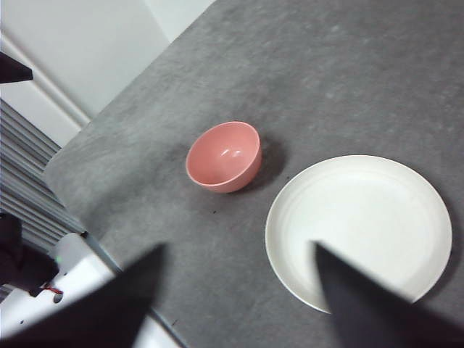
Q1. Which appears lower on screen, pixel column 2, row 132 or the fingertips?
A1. the fingertips

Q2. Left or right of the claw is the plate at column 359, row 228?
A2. right

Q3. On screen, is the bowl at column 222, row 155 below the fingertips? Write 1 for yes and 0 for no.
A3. 0

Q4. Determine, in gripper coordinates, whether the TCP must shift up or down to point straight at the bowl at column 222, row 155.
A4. down

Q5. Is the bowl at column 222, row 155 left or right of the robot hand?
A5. left

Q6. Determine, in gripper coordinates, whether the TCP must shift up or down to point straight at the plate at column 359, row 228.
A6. down

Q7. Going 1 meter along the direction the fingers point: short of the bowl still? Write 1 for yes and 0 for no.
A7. 0

